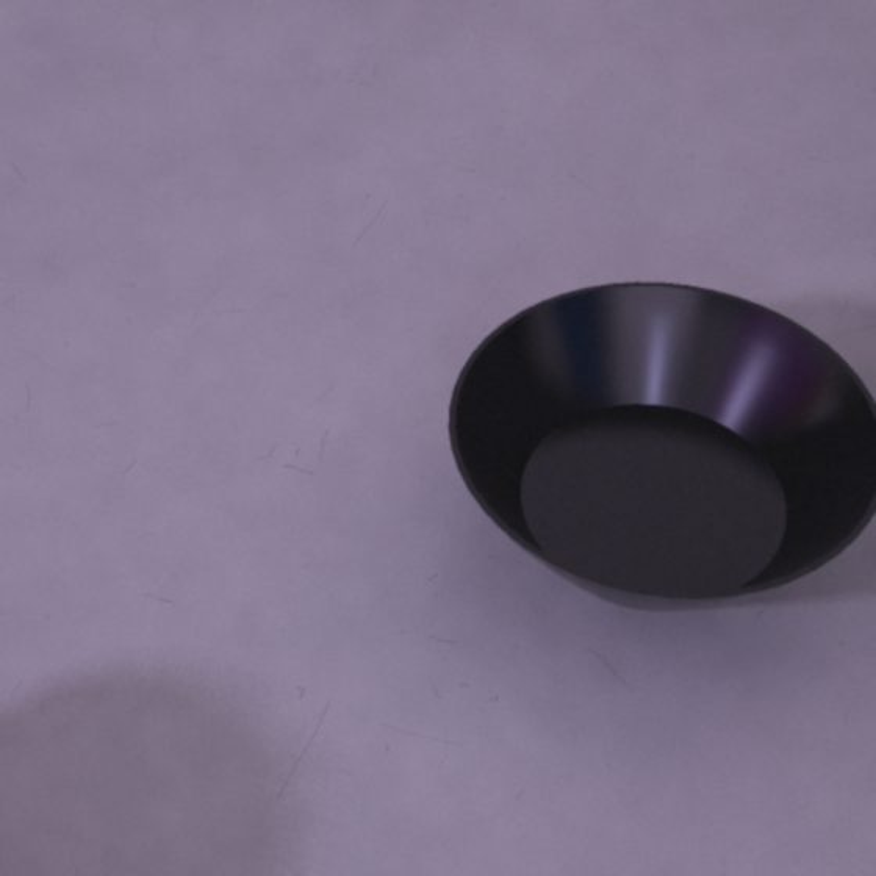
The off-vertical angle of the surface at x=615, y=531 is 90°.
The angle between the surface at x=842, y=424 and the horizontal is 60°.
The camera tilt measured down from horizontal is 47°.
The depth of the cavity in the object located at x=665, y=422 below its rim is 2.4 centimeters.
